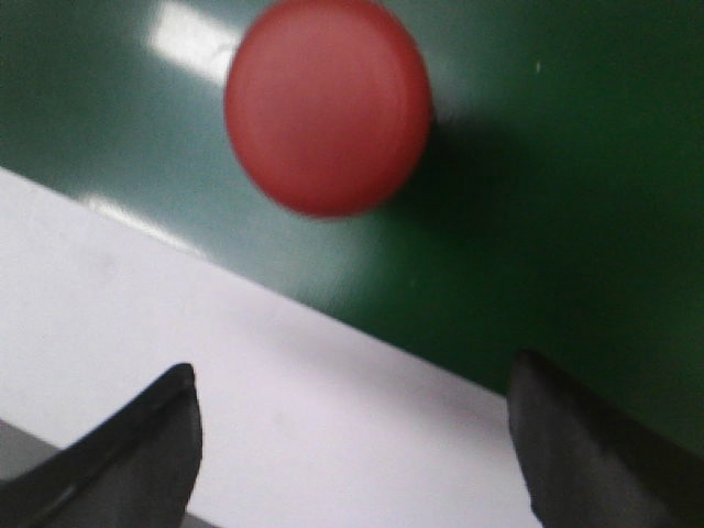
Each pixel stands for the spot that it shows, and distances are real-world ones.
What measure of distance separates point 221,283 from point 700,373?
0.193 metres

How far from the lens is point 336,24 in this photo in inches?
3.31

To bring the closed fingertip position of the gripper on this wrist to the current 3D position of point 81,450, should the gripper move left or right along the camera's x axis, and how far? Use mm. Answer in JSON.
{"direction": "left", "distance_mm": 42}

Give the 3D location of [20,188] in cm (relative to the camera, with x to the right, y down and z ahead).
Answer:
(-15.7, -3.0, 26.1)

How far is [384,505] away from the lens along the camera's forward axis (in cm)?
27.1

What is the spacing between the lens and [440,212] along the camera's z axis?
6.76 inches

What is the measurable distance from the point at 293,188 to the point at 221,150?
9.3 cm

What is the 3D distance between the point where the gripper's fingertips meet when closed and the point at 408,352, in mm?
67

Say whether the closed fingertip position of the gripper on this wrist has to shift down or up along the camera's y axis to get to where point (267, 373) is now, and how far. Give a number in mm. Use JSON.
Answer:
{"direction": "down", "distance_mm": 28}

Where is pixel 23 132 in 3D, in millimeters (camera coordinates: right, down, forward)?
(-108, -40, 182)

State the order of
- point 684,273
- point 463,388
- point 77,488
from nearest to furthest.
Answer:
point 77,488 < point 684,273 < point 463,388

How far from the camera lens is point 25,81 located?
0.587 feet

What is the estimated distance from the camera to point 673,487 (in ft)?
0.218

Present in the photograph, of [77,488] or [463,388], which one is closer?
[77,488]

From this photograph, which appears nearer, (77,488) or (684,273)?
(77,488)

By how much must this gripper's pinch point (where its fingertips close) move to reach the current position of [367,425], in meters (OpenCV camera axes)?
(0.006, 0.053, 0.148)

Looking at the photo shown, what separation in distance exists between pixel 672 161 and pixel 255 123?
0.435 feet

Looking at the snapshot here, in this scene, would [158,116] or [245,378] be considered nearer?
[158,116]

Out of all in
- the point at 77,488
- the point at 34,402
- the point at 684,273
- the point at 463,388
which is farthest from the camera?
the point at 34,402

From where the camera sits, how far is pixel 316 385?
0.865 feet

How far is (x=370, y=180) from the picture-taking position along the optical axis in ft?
0.291

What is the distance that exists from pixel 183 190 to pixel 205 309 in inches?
3.81

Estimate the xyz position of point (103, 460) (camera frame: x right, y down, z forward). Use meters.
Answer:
(-0.035, 0.030, 0.077)

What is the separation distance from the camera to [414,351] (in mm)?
181

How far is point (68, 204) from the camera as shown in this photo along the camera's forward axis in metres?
0.259

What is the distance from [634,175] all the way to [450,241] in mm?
57

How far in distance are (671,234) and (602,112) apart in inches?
1.68
